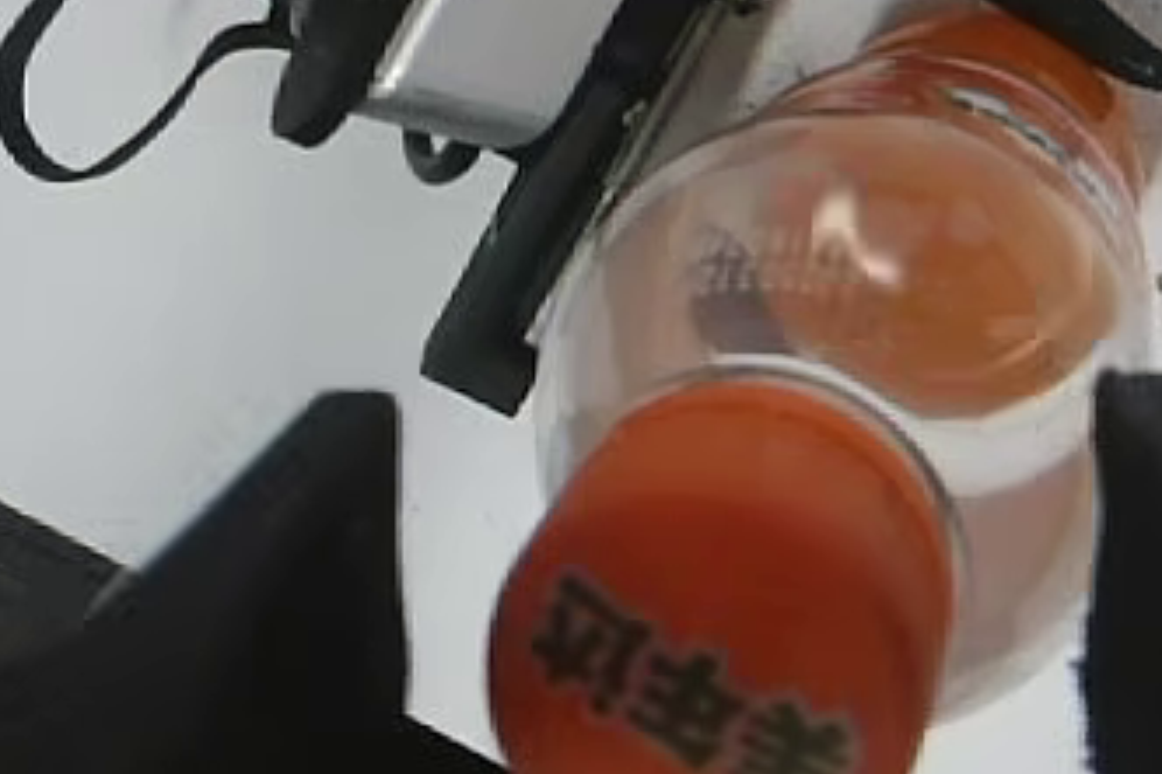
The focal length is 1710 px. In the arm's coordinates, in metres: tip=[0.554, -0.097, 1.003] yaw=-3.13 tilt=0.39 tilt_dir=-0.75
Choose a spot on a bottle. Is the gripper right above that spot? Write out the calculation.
Bottle: at (750, 586)
Going straight down, the gripper lands at: (747, 521)
Offset right in the picture ≈ 0.006 m
Offset up in the picture ≈ 0.006 m (as if seen from straight overhead; perspective puts the point's pixel below the landing spot)
Picture right, in the arm's axes = (cos(yaw), sin(yaw)) = (cos(-3.13), sin(-3.13)) = (-1.000, -0.012)
Picture up, in the arm's axes = (-sin(yaw), cos(yaw)) = (0.012, -1.000)
Move = offset right × picture right + offset up × picture up = 0.006 × (-1.000, -0.012) + 0.006 × (0.012, -1.000) = (-0.006, -0.006) m
New position = tip + move = (0.554, -0.097) + (-0.006, -0.006) = (0.548, -0.103) m
Length of the move = √((-0.006)² + (-0.006)²) = 0.008 m
Lined up (within 0.02 m)? 0.008 < 0.02, so yes
